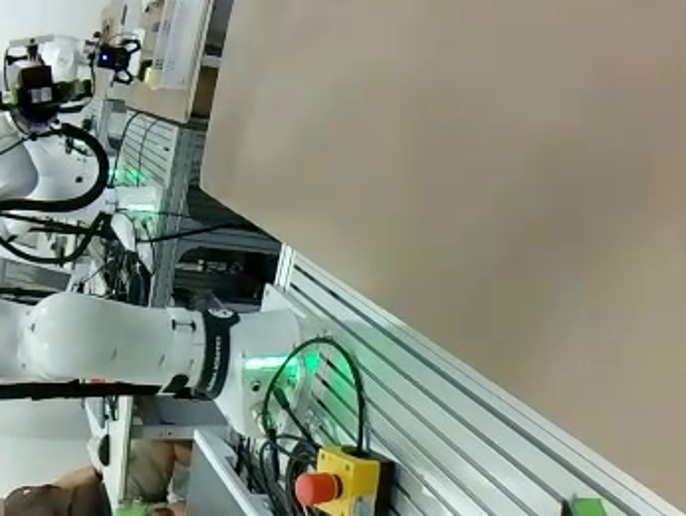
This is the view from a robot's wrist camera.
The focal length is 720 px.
### Camera distance of pixel x=528, y=264 (m)?
0.446 m

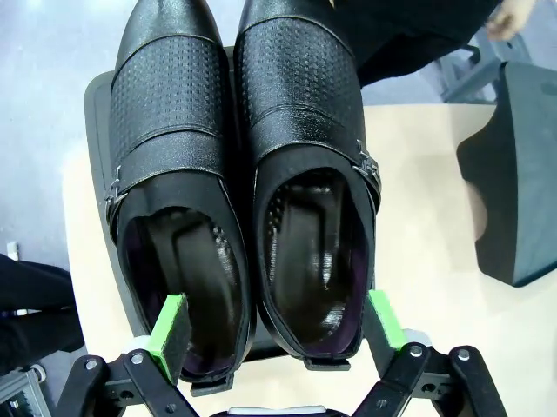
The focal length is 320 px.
### Camera distance of pixel x=87, y=334 (m)?
0.293 m

